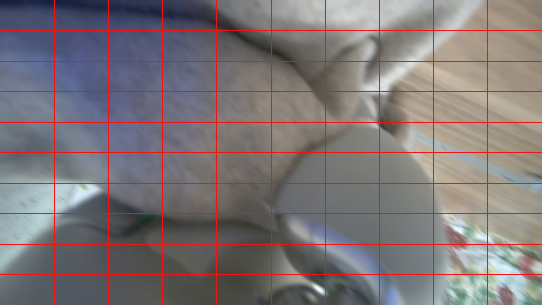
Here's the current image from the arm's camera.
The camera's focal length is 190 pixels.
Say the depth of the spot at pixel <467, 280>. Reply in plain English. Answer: The camera's distance to the spot at pixel <467, 280> comes out to 0.461 m.
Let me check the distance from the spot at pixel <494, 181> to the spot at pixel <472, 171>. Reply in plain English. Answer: The 3D distance between the spot at pixel <494, 181> and the spot at pixel <472, 171> comes to 0.022 m.
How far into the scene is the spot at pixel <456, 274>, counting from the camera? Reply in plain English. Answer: Along the camera's viewing axis, the spot at pixel <456, 274> is 0.460 m out.
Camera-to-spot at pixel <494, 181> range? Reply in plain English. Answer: From where the picture was taken, the spot at pixel <494, 181> is about 0.168 m away.
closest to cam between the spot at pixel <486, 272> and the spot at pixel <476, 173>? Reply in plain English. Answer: In the comparison between the spot at pixel <486, 272> and the spot at pixel <476, 173>, the closer to the camera is the spot at pixel <476, 173>.
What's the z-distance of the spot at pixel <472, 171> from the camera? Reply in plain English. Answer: Along the camera's viewing axis, the spot at pixel <472, 171> is 0.167 m out.
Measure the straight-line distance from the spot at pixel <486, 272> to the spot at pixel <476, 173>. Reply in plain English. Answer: A string stretched from the spot at pixel <486, 272> to the spot at pixel <476, 173> would measure 0.530 m.
